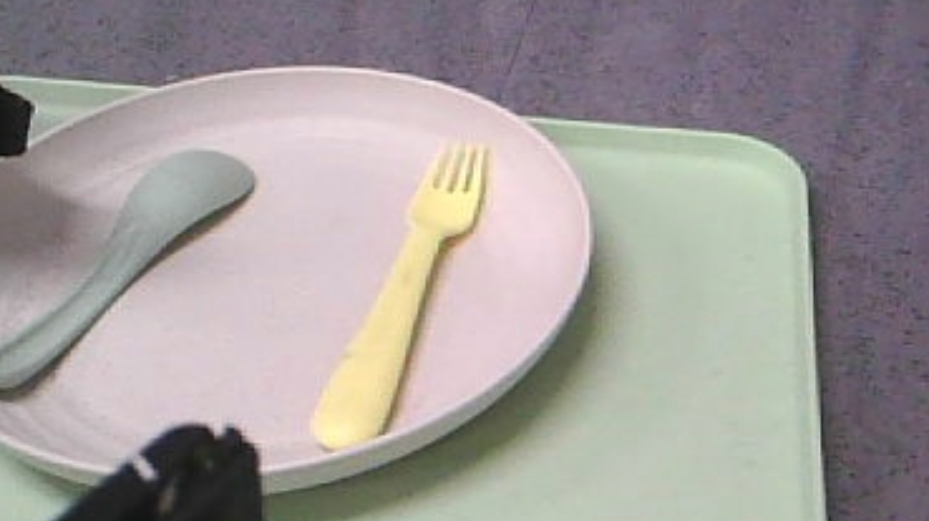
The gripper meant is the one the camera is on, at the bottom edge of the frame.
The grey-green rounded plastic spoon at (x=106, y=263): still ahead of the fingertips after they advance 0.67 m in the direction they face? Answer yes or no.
No.
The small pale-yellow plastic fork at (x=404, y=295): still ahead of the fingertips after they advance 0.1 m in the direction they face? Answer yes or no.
Yes.
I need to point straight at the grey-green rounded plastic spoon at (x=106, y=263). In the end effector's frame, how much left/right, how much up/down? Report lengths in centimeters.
The sideways and vertical offset from the gripper's axis to the grey-green rounded plastic spoon at (x=106, y=263) is 17.8 cm to the left and 11.9 cm down.
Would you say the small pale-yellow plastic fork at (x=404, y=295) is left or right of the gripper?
The lateral correction needed for the small pale-yellow plastic fork at (x=404, y=295) is to the left.
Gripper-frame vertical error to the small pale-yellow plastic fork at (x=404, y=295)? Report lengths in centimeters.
The up/down offset of the small pale-yellow plastic fork at (x=404, y=295) from the tool axis, in the gripper's frame, is 12.5 cm down.
